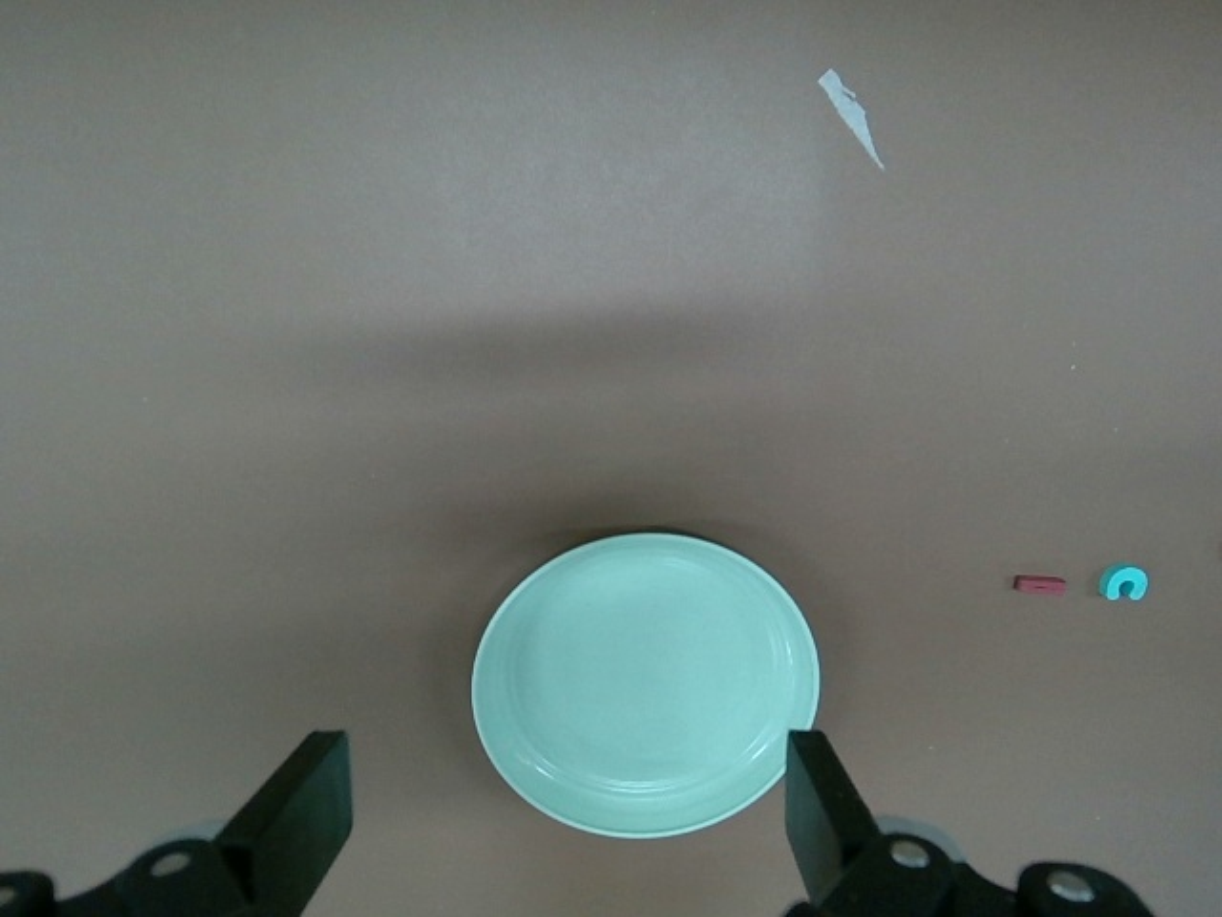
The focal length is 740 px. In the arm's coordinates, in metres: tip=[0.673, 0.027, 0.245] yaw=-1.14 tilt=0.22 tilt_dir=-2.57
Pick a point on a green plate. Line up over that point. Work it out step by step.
Green plate: at (646, 667)
Where the gripper would land: (582, 444)
Gap right in the picture ≈ 0.033 m
Gap up in the picture ≈ -0.135 m
Picture right, in the arm's axes = (cos(yaw), sin(yaw)) = (cos(-1.14), sin(-1.14)) = (0.418, -0.909)
Picture up, in the arm's axes = (-sin(yaw), cos(yaw)) = (0.909, 0.418)
Move = gap right × picture right + gap up × picture up = 0.033 × (0.418, -0.909) + (-0.135) × (0.909, 0.418) = (-0.109, -0.086) m
Goal = tip + move = (0.673, 0.027) + (-0.109, -0.086) = (0.564, -0.059) m
Length of the move = √((-0.109)² + (-0.086)²) = 0.139 m
Lined up already (within 0.02 m)? 0.139 ≥ 0.02, so no
